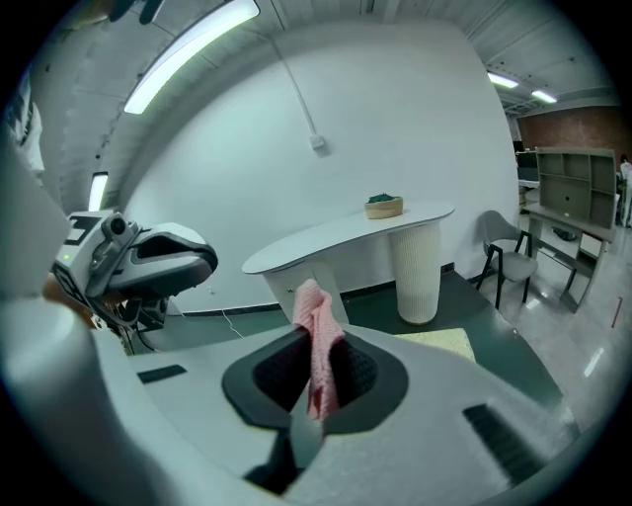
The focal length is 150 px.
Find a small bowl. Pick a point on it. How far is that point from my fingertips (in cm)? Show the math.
Where the fingertips would meet: pixel (307, 317), depth ≈ 10.7 cm
Small bowl: pixel (384, 206), depth ≈ 70.2 cm
Ahead = object depth − fingertip depth = 70.2 − 10.7 = 59.5 cm
Right of the fingertips ≈ 35.1 cm
Down from the fingertips ≈ -26.5 cm
Distance = √(ahead² + right² + down²) = √(59.5² + 35.1² + (-26.5)²) = 74.0 cm
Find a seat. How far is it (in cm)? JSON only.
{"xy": [440, 341], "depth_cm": 36.8}
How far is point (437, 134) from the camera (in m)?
0.774
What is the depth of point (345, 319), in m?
1.029
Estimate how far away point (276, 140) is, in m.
0.972
